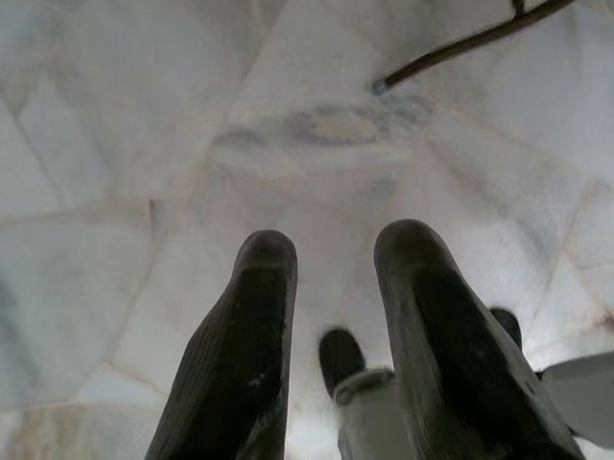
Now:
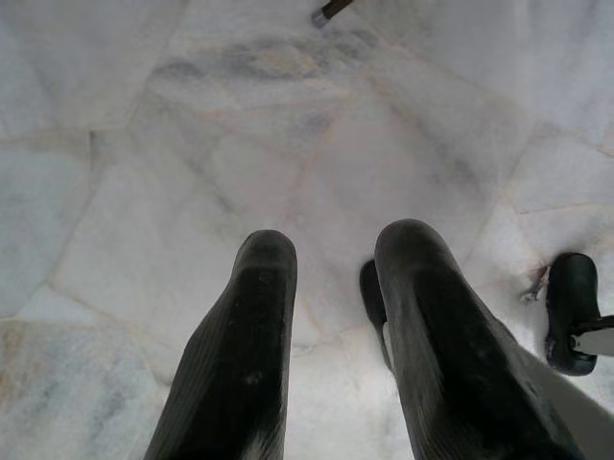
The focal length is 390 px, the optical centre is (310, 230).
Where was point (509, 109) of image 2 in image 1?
[563, 169]
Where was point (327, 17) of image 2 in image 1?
[388, 86]
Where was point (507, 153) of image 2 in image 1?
[564, 211]
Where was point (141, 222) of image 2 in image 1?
[206, 293]
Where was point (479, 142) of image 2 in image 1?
[537, 201]
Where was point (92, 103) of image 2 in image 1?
[151, 173]
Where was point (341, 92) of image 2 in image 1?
[402, 157]
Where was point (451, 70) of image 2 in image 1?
[505, 133]
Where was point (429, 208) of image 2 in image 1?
[495, 267]
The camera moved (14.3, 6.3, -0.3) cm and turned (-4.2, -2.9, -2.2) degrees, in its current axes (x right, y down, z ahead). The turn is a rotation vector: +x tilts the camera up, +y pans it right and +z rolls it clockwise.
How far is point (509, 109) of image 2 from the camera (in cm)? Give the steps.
Match in image 1: (563, 169)
Lens distortion: small
Without the rotation = (563, 169) rotated by (4.2, 2.9, 2.2) degrees = (599, 147)
Shift in x = 599 - 509 = 90 px
Pixels from centre = 599 - 310 = 289 px
Depth = (focal length * move right - pixels from centre * move ahead) / shift = (390 * 14.3 - 289 * (-0.3)) / 90 = (5577 - (-86.7)) / 90 = 5663.7 / 90 = 62.9 cm
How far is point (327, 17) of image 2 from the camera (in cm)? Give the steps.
Match in image 1: (388, 86)
Lens distortion: small
Without the rotation = (388, 86) rotated by (4.2, 2.9, 2.2) degrees = (418, 54)
Shift in x = 418 - 327 = 91 px
Pixels from centre = 418 - 310 = 108 px
Depth = (focal length * move right - pixels from centre * move ahead) / shift = (390 * 14.3 - 108 * (-0.3)) / 91 = (5577 - (-32.4)) / 91 = 5609.4 / 91 = 61.6 cm
